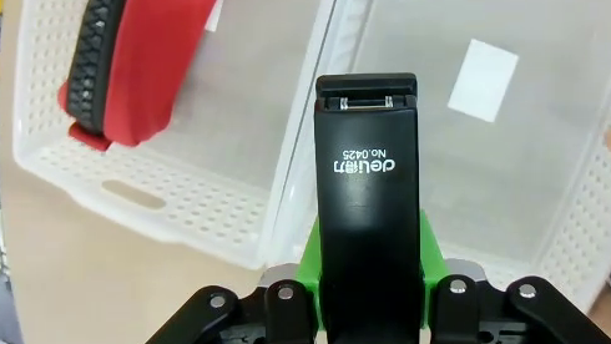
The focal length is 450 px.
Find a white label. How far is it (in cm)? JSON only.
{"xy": [488, 65], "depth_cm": 30.4}
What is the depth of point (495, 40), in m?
0.300
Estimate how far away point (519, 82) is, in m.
0.305
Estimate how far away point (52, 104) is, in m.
0.299
